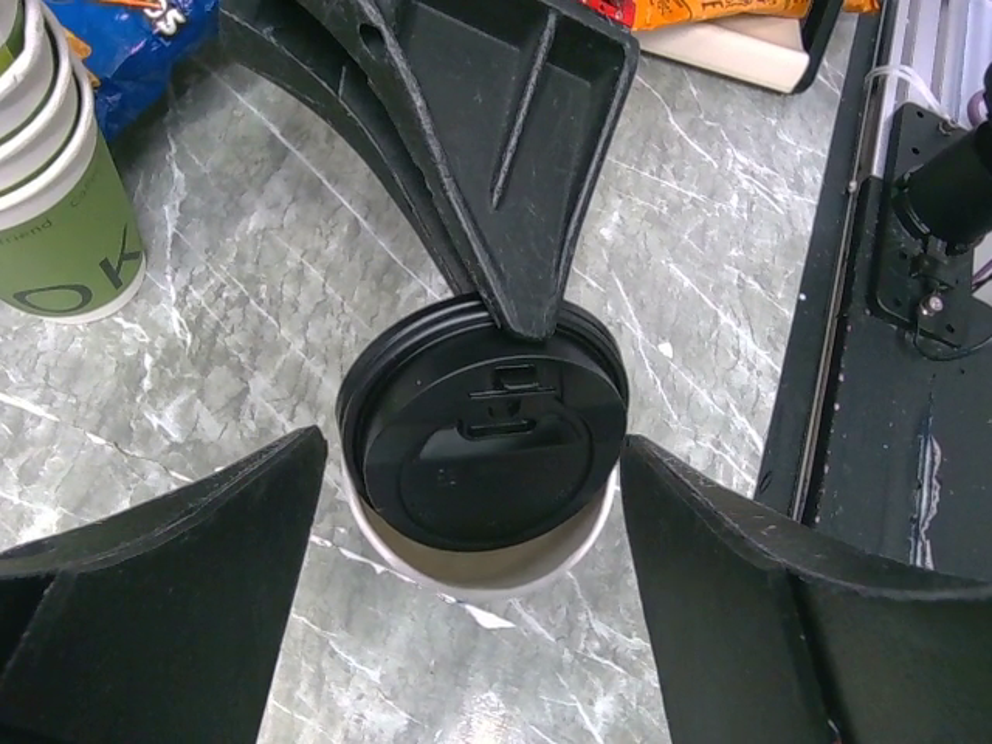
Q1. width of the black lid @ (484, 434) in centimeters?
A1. 7.7 cm

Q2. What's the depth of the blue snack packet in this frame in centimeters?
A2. 28.3 cm

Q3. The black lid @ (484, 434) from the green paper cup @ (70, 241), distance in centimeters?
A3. 18.7 cm

